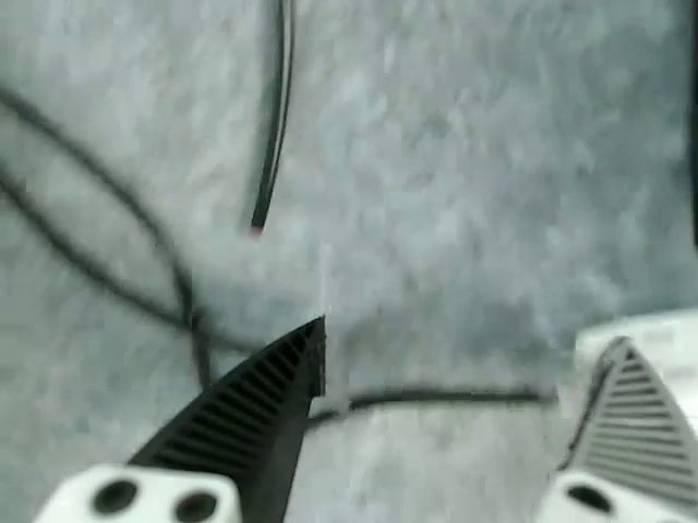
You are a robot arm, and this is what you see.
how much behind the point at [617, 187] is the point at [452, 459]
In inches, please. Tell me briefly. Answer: About 1.4 in.
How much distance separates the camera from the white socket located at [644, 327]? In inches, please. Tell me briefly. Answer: Depth: 5.1 in.
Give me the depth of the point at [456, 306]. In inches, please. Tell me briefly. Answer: Roughly 5.1 in.
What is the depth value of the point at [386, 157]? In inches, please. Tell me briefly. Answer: Looks like 4.5 in.
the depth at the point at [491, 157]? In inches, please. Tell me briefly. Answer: The point at [491, 157] sits about 4.5 in away.
